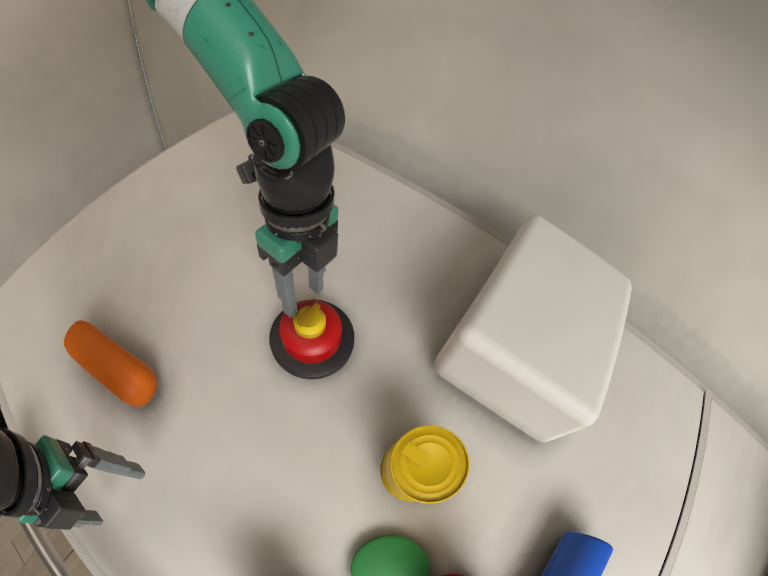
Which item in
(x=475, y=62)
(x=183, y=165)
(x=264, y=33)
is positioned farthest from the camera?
(x=183, y=165)

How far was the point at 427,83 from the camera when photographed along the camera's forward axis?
1.989ft

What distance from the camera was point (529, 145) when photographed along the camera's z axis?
0.572 m

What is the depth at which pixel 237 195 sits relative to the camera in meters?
0.608

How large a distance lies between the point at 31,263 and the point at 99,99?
1212mm

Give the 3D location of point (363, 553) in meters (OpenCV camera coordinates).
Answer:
(-0.023, 0.295, 0.318)

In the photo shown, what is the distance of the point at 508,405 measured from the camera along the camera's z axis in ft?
1.306

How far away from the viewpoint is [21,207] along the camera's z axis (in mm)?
1005

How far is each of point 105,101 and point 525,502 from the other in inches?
80.27

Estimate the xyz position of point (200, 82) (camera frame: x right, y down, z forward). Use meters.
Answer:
(-0.671, -0.752, 1.028)

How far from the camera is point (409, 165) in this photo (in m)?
0.782

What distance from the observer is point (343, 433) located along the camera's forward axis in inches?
16.18

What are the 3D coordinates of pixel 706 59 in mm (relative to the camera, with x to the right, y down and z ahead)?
(453, -321, 274)

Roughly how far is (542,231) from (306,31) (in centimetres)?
68.2

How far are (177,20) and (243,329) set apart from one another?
0.390 metres

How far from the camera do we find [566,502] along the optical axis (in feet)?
1.246

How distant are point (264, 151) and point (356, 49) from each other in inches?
22.48

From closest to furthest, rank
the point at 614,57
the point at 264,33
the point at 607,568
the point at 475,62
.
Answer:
the point at 264,33
the point at 607,568
the point at 614,57
the point at 475,62

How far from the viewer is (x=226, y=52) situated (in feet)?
0.623

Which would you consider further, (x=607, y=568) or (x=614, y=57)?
(x=614, y=57)

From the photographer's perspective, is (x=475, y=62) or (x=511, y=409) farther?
(x=475, y=62)

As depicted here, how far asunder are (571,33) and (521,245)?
349mm

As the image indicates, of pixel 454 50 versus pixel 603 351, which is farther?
pixel 454 50
